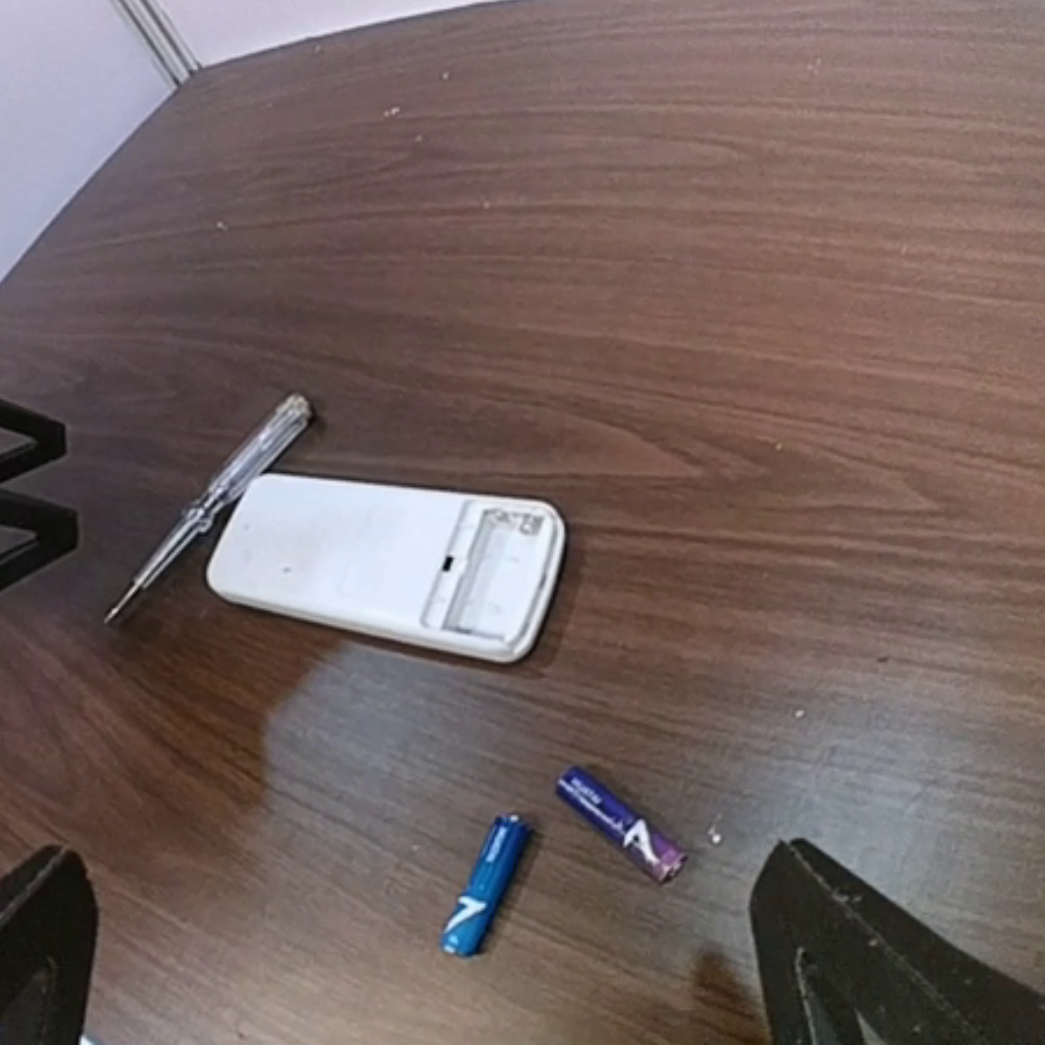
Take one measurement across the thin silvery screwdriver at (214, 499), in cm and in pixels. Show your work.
Real size ≈ 13.2 cm
Edge pixels: (107, 613), (308, 400)
Apparent size = √((308 - 107)² + (613 - 400)²) = 293 px
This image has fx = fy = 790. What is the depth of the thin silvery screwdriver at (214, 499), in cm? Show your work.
Depth = focal length · real size / apparent size = 790 · 13.2 / 293 = 35.6 cm
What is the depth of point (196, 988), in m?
0.218
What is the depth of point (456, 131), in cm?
45.0
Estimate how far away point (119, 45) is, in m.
0.740
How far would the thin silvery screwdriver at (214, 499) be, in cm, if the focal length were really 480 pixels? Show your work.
Depth = focal length · real size / apparent size = 480 · 13.2 / 293 = 21.6 cm
